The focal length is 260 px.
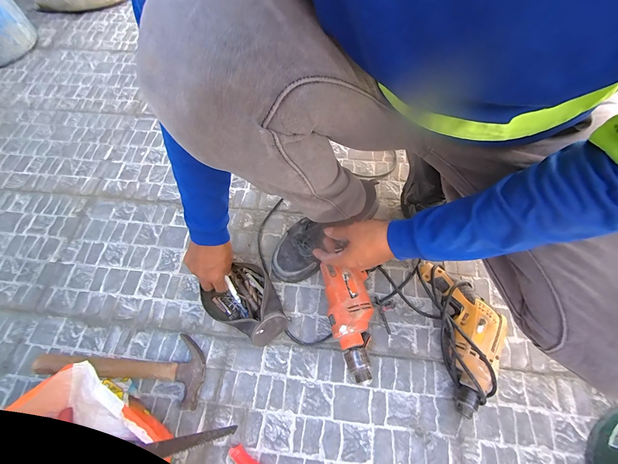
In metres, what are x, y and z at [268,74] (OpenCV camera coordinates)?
(-0.029, -0.114, 0.188)

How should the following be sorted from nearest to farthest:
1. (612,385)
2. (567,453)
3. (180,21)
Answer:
(180,21) < (612,385) < (567,453)

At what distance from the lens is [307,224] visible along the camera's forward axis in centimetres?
56.3

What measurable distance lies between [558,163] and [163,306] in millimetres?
689

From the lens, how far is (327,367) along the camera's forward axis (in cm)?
52.1

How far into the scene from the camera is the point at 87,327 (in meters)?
0.569

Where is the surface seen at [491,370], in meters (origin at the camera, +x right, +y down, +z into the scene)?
(0.316, 0.239, 0.453)

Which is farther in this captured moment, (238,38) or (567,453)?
(567,453)

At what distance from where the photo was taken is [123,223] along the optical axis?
668 mm

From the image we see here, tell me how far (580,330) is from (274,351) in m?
0.463

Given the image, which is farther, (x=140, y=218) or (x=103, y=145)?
(x=103, y=145)

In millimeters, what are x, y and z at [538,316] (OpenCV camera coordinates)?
(269, 99, 306)

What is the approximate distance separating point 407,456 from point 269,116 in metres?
0.583

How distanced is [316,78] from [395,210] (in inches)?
19.24

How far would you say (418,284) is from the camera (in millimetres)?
572

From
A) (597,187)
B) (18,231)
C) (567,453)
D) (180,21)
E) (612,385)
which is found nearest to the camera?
(180,21)

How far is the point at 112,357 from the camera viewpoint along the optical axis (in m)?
0.528

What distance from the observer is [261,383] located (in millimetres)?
512

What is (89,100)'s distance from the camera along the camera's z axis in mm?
866

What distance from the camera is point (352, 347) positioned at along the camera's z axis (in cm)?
46.8

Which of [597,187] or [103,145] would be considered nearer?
[597,187]

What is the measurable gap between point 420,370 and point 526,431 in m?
0.196

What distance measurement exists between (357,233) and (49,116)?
1.076 meters
